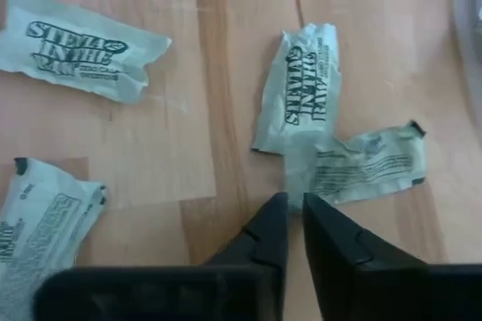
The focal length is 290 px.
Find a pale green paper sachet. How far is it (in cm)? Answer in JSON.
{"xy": [365, 168], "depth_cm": 11.4}
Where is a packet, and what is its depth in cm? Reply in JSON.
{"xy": [299, 110], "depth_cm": 11.4}
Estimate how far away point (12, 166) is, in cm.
9.9
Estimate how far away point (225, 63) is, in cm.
11.8
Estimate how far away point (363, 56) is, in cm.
12.8
